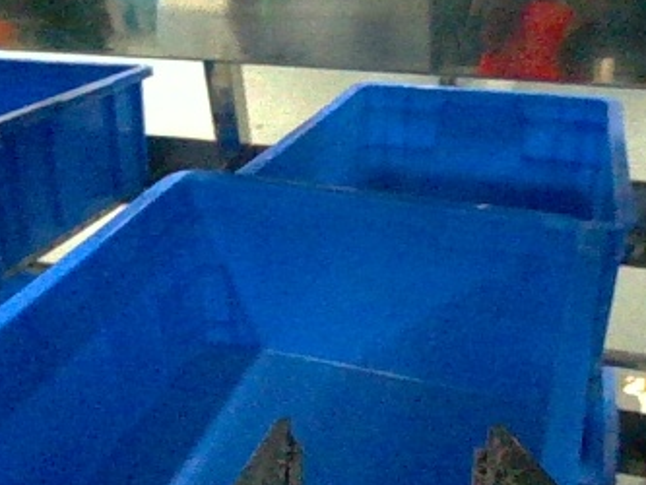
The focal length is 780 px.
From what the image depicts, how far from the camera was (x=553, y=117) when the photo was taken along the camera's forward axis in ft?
3.161

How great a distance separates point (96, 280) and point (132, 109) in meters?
0.627

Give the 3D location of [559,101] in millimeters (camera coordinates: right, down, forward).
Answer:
(292, -174, 964)

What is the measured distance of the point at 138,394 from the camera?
59.4 centimetres

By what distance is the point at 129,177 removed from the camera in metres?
1.108

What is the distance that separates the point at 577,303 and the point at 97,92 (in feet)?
2.368

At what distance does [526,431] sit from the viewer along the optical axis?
0.581 m

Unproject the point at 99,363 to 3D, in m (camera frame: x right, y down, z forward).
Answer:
(-0.155, 0.084, 0.532)

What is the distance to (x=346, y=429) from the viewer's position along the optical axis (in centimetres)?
59.2

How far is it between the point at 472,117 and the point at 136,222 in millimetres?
562

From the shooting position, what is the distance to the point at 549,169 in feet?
3.224

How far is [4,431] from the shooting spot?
44.6 cm

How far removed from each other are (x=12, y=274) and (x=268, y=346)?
1.263 ft

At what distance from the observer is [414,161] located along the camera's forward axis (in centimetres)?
103.0

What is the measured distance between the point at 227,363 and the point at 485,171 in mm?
493

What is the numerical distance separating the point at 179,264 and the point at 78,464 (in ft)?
0.582

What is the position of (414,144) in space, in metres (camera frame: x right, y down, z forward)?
(0.119, -0.128, 1.023)

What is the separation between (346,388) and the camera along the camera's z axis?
0.633 metres
